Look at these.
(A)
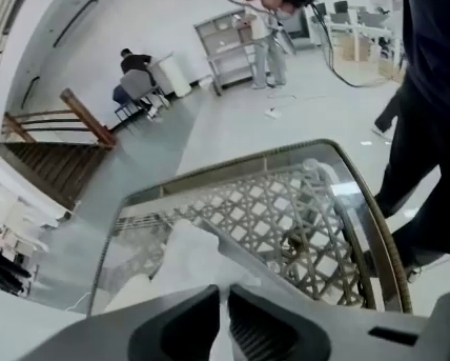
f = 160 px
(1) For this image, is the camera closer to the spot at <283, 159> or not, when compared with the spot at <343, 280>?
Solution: Nope.
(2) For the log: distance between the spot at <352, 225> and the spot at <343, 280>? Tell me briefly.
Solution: ~6.1cm
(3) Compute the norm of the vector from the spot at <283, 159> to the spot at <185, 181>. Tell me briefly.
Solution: 24.1cm
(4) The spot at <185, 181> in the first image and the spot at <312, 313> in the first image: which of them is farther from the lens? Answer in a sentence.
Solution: The spot at <185, 181> in the first image is more distant.
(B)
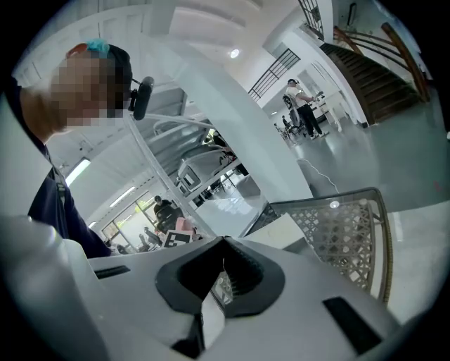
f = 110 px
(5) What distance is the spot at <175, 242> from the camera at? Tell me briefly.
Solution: About 21.4cm.
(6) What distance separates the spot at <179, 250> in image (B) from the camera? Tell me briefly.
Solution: Somewhere near 6.8cm.
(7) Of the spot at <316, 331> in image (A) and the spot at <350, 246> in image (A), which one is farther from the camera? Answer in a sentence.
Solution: It would be the spot at <350, 246> in image (A).
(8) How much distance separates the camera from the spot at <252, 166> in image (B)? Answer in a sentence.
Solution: It's about 64.8cm away.
